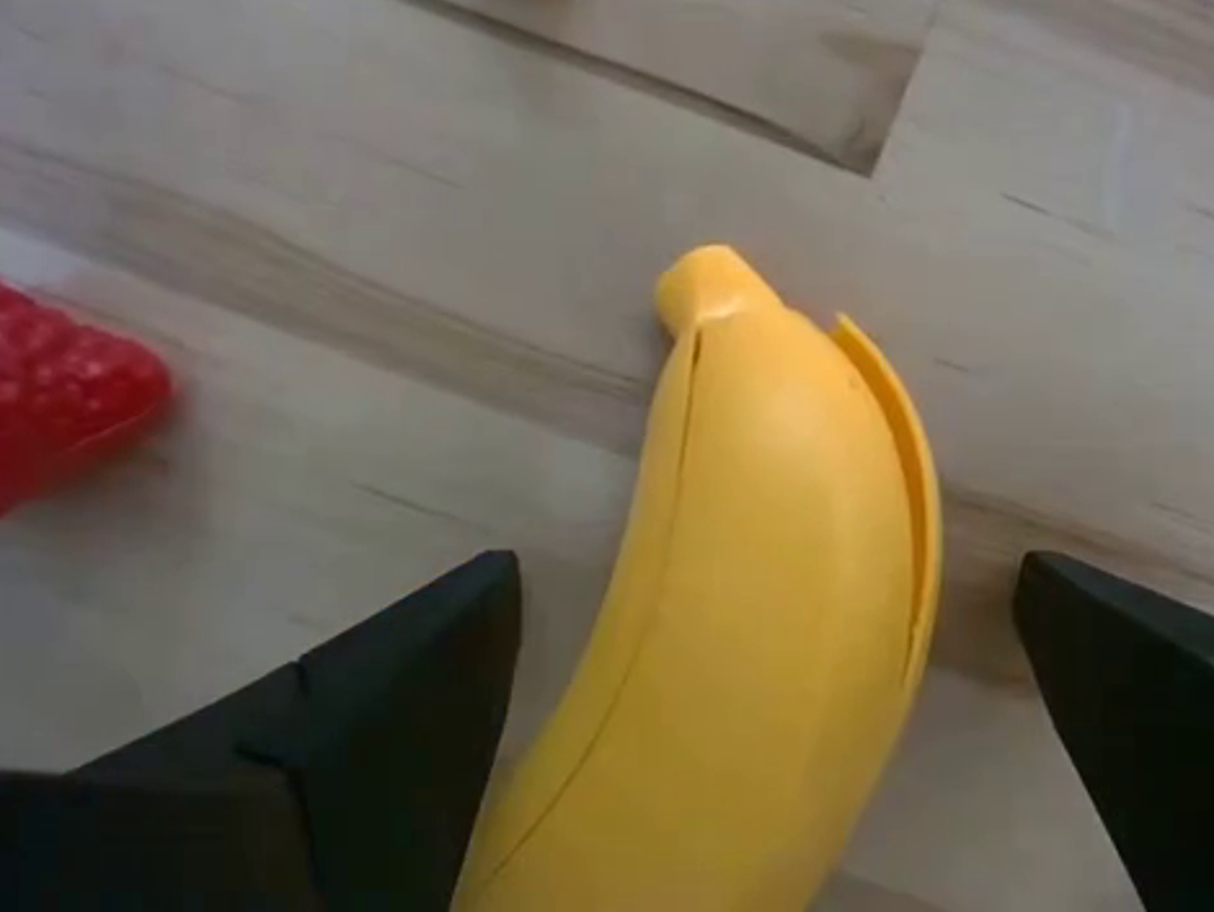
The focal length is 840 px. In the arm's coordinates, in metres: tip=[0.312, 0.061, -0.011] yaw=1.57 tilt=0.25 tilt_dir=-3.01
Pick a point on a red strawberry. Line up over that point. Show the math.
Red strawberry: at (1, 393)
Where the gripper would land: (797, 586)
Error right in the picture ~ -0.085 m
Error up in the picture ~ 0.026 m
Picture right, in the arm's axes = (cos(yaw), sin(yaw)) = (cos(1.57), sin(1.57)) = (0.001, 1.000)
Picture up, in the arm's axes = (-sin(yaw), cos(yaw)) = (-1.000, 0.001)
Move = error right * picture right + error up * picture up = -0.085 * (0.001, 1.000) + 0.026 * (-1.000, 0.001) = (-0.026, -0.085) m
Target = tip + move = (0.312, 0.061) + (-0.026, -0.085) = (0.286, -0.024) m
Length of the move = sqrt((-0.026)**2 + (-0.085)**2) = 0.089 m
Lined up before the move (within 0.02 m)? 0.089 >= 0.02, so no
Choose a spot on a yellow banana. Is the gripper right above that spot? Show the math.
Yellow banana: at (760, 639)
Where the gripper would land: (797, 586)
Error right in the picture ~ -0.005 m
Error up in the picture ~ 0.001 m
Picture right, in the arm's axes = (cos(yaw), sin(yaw)) = (cos(1.57), sin(1.57)) = (0.001, 1.000)
Picture up, in the arm's axes = (-sin(yaw), cos(yaw)) = (-1.000, 0.001)
Move = error right * picture right + error up * picture up = -0.005 * (0.001, 1.000) + 0.001 * (-1.000, 0.001) = (-0.001, -0.005) m
Target = tip + move = (0.312, 0.061) + (-0.001, -0.005) = (0.311, 0.056) m
Length of the move = sqrt((-0.001)**2 + (-0.005)**2) = 0.005 m
Lined up (within 0.02 m)? 0.005 < 0.02, so yes
